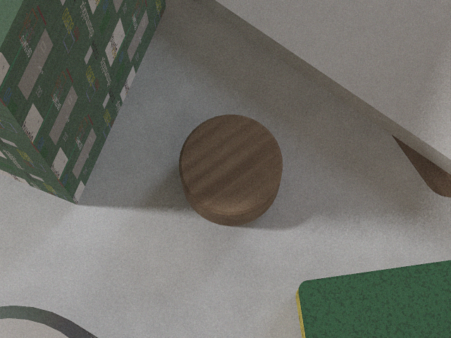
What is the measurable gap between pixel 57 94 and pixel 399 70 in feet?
0.495

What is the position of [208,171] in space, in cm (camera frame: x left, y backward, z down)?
(0.7, -40.4, 0.1)

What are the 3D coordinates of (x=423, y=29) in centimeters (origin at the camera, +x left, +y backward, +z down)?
(-8.1, -42.5, -5.7)

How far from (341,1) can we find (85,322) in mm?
166

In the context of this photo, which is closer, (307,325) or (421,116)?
(307,325)

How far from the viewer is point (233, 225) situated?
422 mm

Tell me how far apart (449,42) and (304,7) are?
6.1 centimetres

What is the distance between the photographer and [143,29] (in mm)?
420

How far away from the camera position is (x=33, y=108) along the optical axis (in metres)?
0.317

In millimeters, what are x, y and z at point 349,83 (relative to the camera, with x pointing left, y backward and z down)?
(-50, -420, -34)

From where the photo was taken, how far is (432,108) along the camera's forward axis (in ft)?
1.369

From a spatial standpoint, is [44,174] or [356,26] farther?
[356,26]

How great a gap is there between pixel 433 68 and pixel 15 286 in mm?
189

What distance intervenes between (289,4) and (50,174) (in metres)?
0.124

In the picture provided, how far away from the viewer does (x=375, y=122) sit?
0.432 metres

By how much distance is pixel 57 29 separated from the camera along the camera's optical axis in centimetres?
31.0

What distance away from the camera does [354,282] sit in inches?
15.49

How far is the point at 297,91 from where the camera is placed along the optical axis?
43.7cm

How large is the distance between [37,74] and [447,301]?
179mm

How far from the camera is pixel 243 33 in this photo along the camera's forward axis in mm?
442
